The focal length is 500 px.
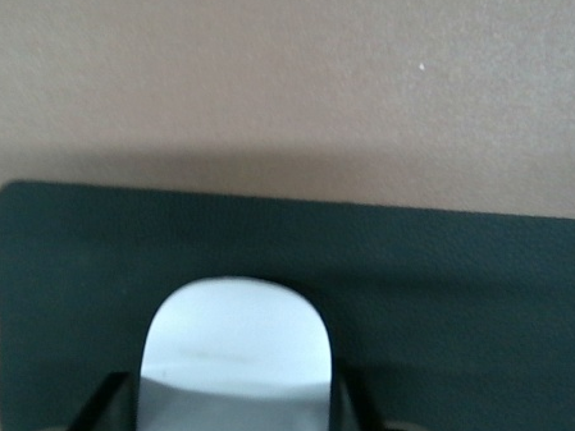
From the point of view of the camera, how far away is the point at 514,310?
153 millimetres

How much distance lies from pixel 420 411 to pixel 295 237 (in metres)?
0.07

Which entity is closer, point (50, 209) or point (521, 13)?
point (521, 13)

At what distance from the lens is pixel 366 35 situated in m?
0.14

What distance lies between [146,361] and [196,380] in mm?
16

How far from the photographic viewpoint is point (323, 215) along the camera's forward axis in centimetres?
15.3

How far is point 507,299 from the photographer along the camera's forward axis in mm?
153

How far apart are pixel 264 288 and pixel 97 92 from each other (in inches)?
3.15

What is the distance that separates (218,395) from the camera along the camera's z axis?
0.466 ft

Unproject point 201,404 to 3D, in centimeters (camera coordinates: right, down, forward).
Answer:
(-2.5, 5.4, 14.2)

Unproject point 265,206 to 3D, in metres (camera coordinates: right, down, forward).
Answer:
(-0.007, -0.003, 0.155)

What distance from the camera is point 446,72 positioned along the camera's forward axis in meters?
0.14

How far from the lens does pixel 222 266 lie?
0.16m

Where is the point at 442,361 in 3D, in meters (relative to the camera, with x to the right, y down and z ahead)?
(0.048, 0.046, 0.158)

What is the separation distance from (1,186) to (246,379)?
10.3cm

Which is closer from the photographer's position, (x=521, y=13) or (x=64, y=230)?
(x=521, y=13)

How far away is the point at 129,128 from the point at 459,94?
10.0 cm

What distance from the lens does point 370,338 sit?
6.26 inches

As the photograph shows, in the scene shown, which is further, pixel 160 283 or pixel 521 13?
pixel 160 283

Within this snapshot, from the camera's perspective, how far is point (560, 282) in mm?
151

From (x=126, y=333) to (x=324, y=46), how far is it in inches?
4.44
